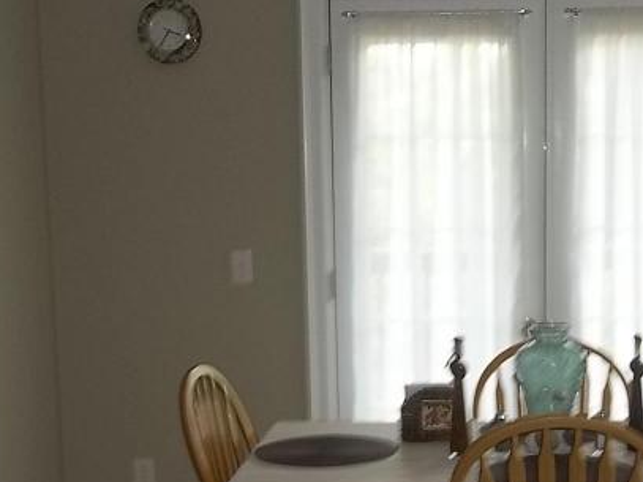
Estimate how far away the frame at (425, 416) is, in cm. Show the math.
Opposite edges: (425, 382), (425, 443)
Actual span ≈ 16.0 cm
Apparent span = 443 - 382 = 61 px
Focal length ≈ 1260 px
Distance = focal length · actual span / apparent span = 1260 · 16.0 / 61 = 330.5 cm
